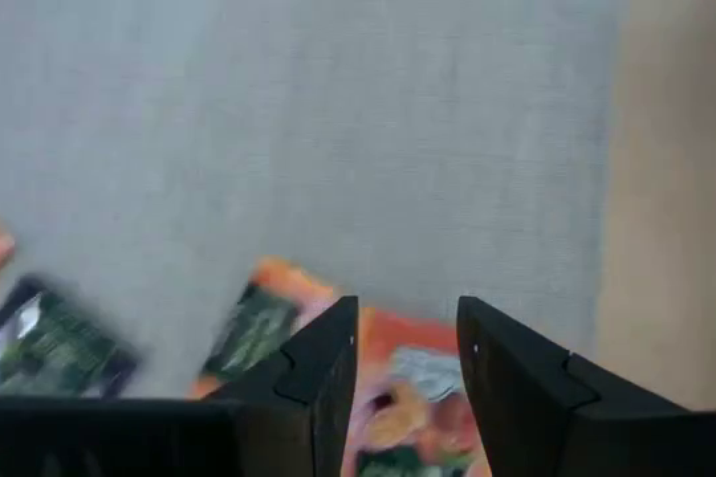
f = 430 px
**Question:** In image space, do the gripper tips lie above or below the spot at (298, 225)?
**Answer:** below

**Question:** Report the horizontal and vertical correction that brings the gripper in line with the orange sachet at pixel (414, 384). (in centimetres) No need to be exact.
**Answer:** 1 cm to the right / 7 cm down

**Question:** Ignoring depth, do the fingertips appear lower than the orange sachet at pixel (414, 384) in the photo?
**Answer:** no

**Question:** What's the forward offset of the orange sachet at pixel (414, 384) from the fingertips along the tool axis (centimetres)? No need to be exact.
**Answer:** roughly 6 cm

